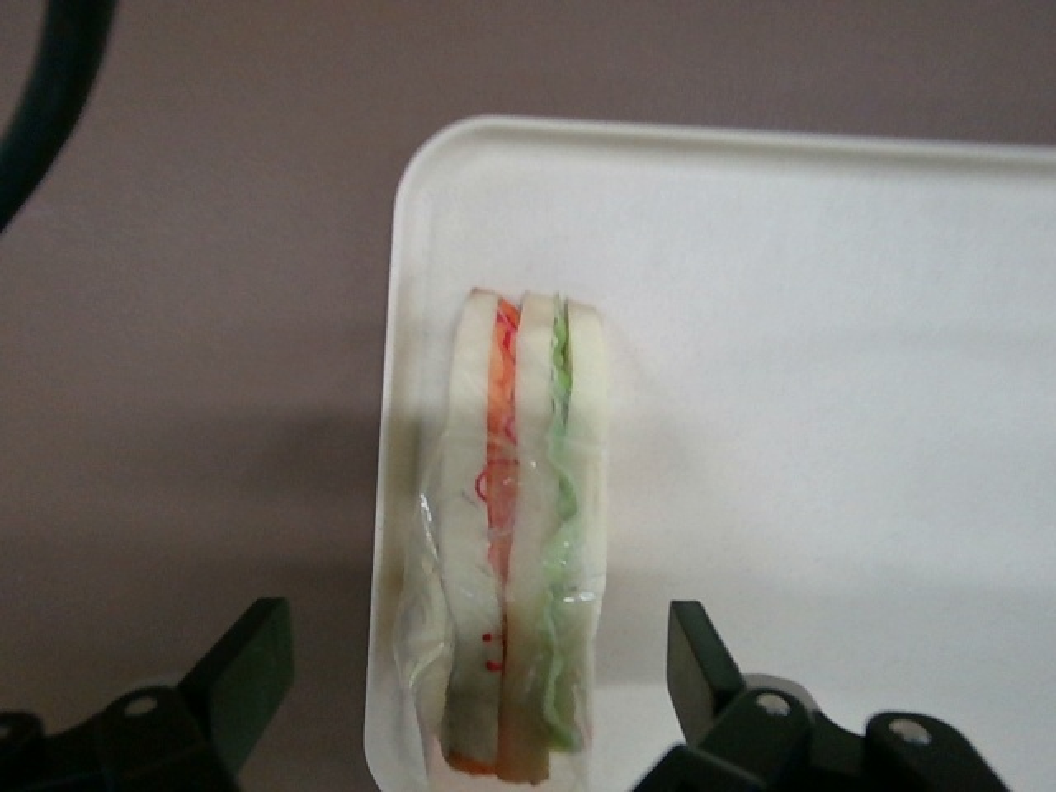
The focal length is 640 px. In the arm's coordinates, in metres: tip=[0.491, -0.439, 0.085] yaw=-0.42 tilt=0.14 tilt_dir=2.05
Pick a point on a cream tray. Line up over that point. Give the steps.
Cream tray: at (825, 330)
Going straight down, the gripper lands at: (496, 584)
Offset right in the image ≈ 0.108 m
Offset up in the image ≈ 0.072 m
Image right, in the arm's axes = (cos(yaw), sin(yaw)) = (cos(-0.42), sin(-0.42)) = (0.913, -0.408)
Image up, in the arm's axes = (-sin(yaw), cos(yaw)) = (0.408, 0.913)
Move = offset right * image right + offset up * image up = 0.108 * (0.913, -0.408) + 0.072 * (0.408, 0.913) = (0.128, 0.022) m
Goal = tip + move = (0.491, -0.439) + (0.128, 0.022) = (0.619, -0.417) m
Length of the move = sqrt(0.128^2 + 0.022^2) = 0.130 m
Lined up before the move (within 0.02 m)? 0.130 >= 0.02, so no
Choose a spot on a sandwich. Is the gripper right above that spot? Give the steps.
Sandwich: at (512, 528)
Going straight down, the gripper lands at: (496, 584)
Offset right in the image ≈ 0.003 m
Offset up in the image ≈ 0.015 m
Image right, in the arm's axes = (cos(yaw), sin(yaw)) = (cos(-0.42), sin(-0.42)) = (0.913, -0.408)
Image up, in the arm's axes = (-sin(yaw), cos(yaw)) = (0.408, 0.913)
Move = offset right * image right + offset up * image up = 0.003 * (0.913, -0.408) + 0.015 * (0.408, 0.913) = (0.009, 0.012) m
Goal = tip + move = (0.491, -0.439) + (0.009, 0.012) = (0.500, -0.427) m
Length of the move = sqrt(0.009^2 + 0.012^2) = 0.015 m
Lined up (within 0.02 m)? 0.015 < 0.02, so yes
